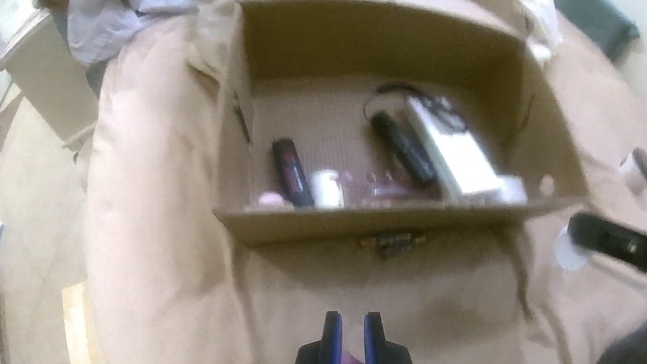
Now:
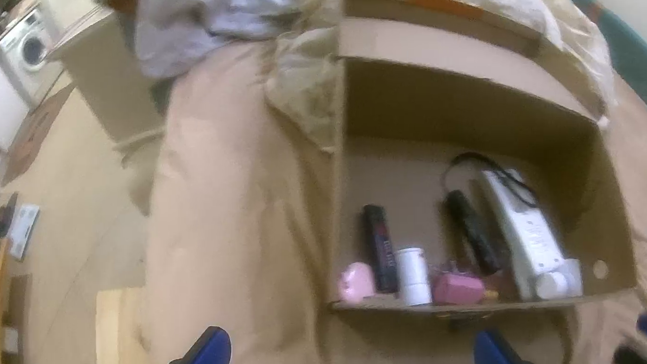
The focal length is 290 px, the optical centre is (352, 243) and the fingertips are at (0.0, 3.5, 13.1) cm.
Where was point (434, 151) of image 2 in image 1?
[355, 84]
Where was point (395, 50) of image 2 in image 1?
out of view
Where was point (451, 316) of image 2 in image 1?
[377, 242]
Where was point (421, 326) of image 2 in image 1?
[347, 256]
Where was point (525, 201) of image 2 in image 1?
[454, 127]
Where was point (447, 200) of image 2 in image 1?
[369, 126]
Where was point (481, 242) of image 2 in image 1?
[403, 160]
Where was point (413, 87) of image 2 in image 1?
[315, 19]
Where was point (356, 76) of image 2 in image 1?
[254, 17]
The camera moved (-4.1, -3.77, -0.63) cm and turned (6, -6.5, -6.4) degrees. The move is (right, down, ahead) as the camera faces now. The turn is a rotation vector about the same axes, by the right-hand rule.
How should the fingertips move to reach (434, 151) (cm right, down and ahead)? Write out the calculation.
In image 1: (355, 84)
Lens distortion: too large to triangulate
Depth: about 29.0 cm
Right of the camera: about 8.8 cm
Down from the camera: about -9.8 cm
From the fingertips = (right, down, depth) - fingertips = (8.8, -9.8, 29.0) - (0.0, 3.5, 13.1) = (8.8, -13.3, 15.9) cm
Between the fingers? no
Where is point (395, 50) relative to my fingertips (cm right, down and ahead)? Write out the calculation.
In image 1: out of view, so can't triangulate
Depth: about 20.6 cm
Right of the camera: about 3.7 cm
Down from the camera: about -16.5 cm
From the fingertips = (right, down, depth) - fingertips = (3.7, -16.5, 20.6) - (0.0, 3.5, 13.1) = (3.7, -20.0, 7.5) cm
Between the fingers? no
